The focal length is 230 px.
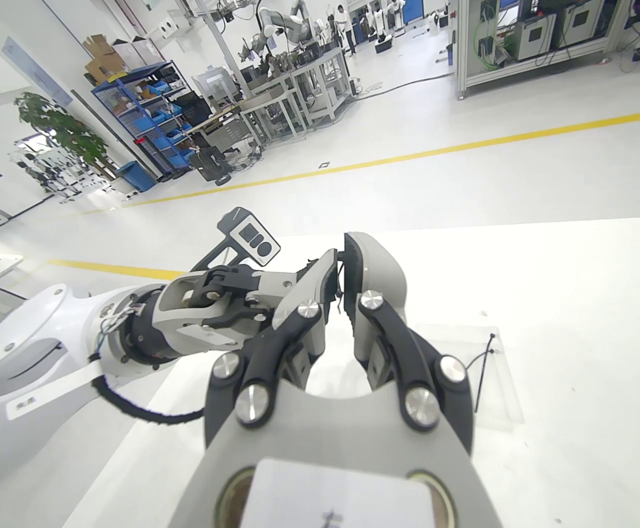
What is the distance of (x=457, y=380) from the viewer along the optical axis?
0.065 meters

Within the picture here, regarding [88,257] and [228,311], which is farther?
[88,257]

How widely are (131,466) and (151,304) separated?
34.9 cm

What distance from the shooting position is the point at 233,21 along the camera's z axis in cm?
347.7

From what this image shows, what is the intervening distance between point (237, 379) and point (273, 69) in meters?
4.599

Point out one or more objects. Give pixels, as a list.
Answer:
- clear tray (502, 390)
- black zip tie (341, 298)

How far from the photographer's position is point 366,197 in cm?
189.1

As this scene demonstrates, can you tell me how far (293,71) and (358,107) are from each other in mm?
1141

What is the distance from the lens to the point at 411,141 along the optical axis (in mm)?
2339

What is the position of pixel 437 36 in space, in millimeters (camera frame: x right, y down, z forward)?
(2062, -4435, 4688)

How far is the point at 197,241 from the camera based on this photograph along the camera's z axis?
2324mm

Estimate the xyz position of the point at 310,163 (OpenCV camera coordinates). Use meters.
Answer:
(-0.356, -1.039, 2.776)

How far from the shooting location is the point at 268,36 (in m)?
2.791

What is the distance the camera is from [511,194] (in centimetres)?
141.4

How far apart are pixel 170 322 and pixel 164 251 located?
9.349ft

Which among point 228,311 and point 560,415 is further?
point 560,415

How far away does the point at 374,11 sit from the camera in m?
4.735

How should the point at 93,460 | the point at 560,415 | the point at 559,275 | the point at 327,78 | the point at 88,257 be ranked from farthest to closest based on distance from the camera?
the point at 327,78, the point at 88,257, the point at 93,460, the point at 559,275, the point at 560,415
